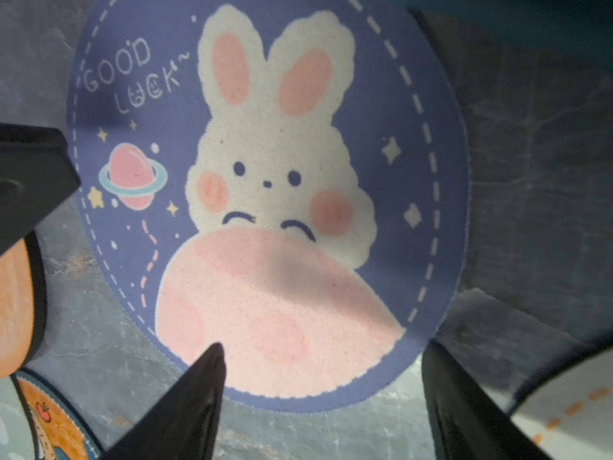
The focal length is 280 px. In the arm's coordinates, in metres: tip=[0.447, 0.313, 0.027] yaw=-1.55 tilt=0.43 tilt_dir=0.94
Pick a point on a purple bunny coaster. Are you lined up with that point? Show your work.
Purple bunny coaster: pixel (275, 165)
Where the gripper would land: (332, 343)
Error right in the image ≈ -0.021 m
Error up in the image ≈ 0.060 m
Image right, in the arm's axes = (cos(yaw), sin(yaw)) = (cos(-1.55), sin(-1.55)) = (0.021, -1.000)
Image up, in the arm's axes = (-sin(yaw), cos(yaw)) = (1.000, 0.021)
Move = error right × image right + error up × image up = -0.021 × (0.021, -1.000) + 0.060 × (1.000, 0.021) = (0.060, 0.022) m
Target = tip + move = (0.447, 0.313) + (0.060, 0.022) = (0.507, 0.335) m
Distance to move = √(0.060² + 0.022²) = 0.064 m
Lined up (within 0.02 m)? 0.064 ≥ 0.02, so no
